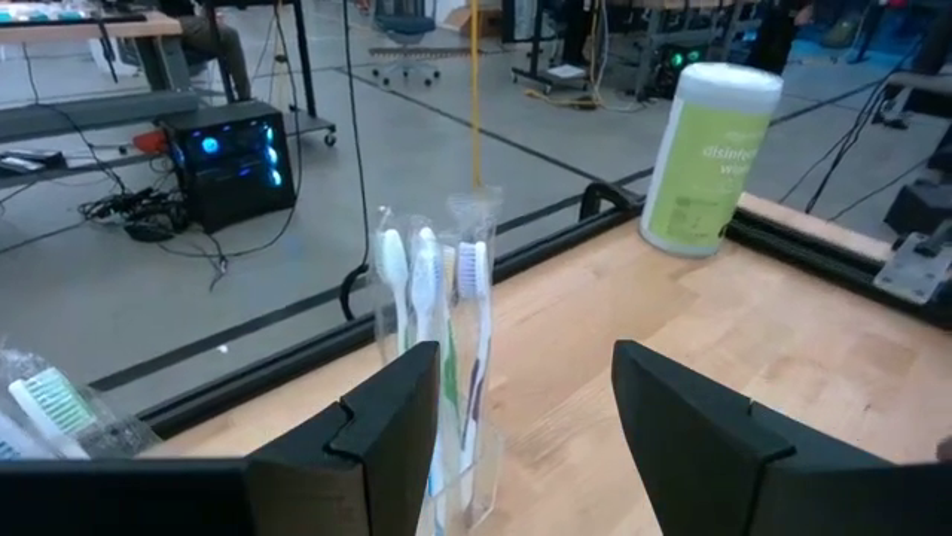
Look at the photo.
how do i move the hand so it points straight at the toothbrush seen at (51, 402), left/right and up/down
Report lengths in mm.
Roughly 186 millimeters to the left and 62 millimeters down.
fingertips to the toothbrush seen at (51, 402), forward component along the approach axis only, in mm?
About 69 millimeters, forward only.
